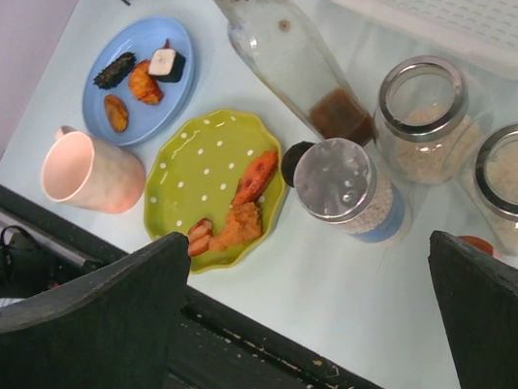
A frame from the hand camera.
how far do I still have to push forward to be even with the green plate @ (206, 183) About 242 mm
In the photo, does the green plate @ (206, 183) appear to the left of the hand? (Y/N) Y
